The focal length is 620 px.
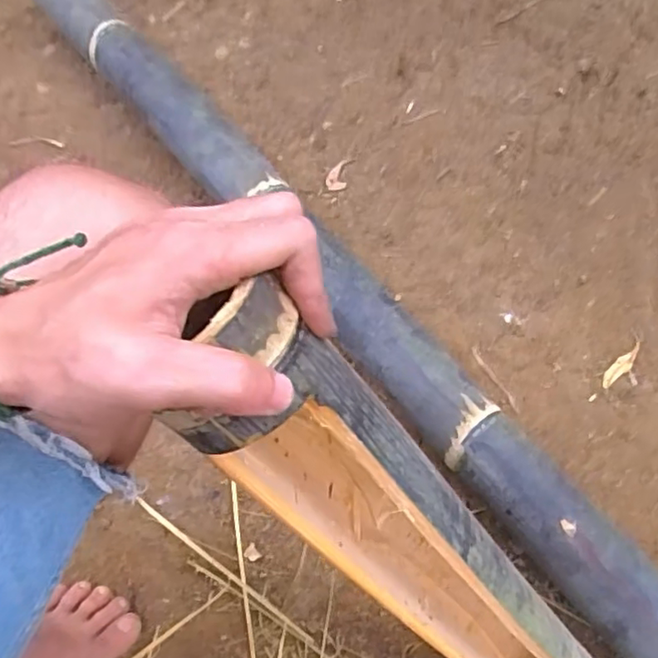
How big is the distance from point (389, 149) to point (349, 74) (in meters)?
0.187

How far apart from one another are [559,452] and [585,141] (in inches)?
17.83

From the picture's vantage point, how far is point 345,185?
859mm

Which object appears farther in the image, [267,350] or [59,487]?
[59,487]

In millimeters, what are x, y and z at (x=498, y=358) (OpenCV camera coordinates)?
(203, 37, 716)

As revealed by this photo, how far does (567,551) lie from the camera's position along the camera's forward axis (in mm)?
523

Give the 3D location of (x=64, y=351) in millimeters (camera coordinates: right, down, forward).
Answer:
(-90, 9, 225)

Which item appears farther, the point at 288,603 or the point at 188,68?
the point at 188,68

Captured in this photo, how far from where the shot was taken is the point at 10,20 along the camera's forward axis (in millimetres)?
1079

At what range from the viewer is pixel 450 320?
74.8cm

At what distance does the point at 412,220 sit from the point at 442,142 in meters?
0.138

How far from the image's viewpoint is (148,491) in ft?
2.208

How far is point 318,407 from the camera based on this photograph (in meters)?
0.268

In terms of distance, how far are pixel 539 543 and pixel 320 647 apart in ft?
0.764

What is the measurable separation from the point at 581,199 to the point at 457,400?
37.4 cm

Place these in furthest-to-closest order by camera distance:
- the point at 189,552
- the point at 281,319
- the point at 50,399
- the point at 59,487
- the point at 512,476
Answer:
the point at 189,552
the point at 512,476
the point at 59,487
the point at 281,319
the point at 50,399

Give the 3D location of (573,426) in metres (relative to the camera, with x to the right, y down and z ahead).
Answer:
(0.278, 0.111, 0.663)

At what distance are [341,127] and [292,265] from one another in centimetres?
73.6

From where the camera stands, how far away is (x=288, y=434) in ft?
1.115

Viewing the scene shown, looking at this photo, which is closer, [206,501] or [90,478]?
[90,478]

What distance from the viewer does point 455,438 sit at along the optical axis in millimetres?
595

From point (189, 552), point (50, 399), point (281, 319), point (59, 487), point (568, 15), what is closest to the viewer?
point (50, 399)

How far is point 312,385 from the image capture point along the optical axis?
26.5 cm
